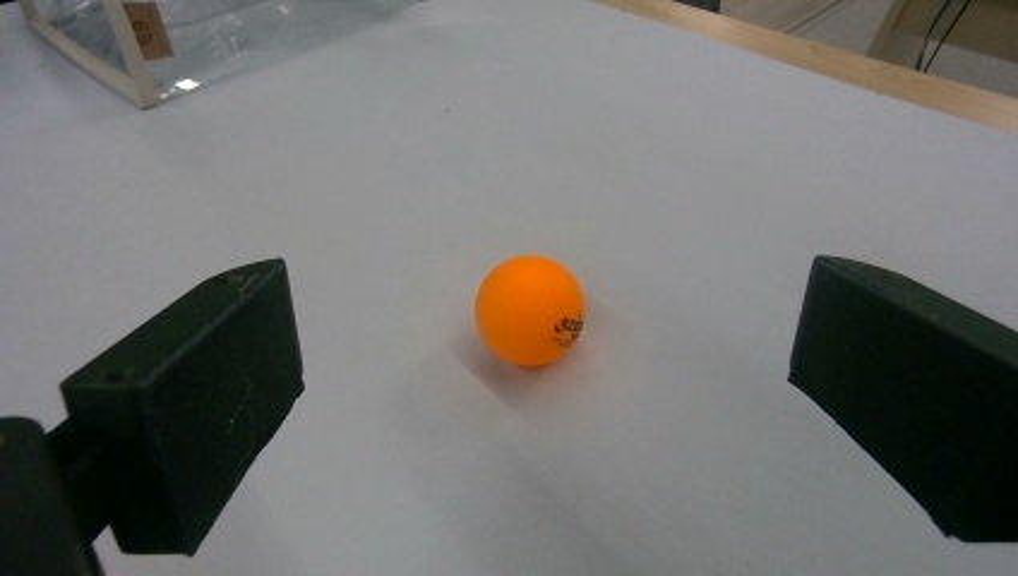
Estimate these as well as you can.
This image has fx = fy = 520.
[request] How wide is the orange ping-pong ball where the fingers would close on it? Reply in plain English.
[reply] I'd say 3.8 centimetres.
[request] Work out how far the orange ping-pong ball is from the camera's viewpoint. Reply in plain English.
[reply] That's 17.7 centimetres.
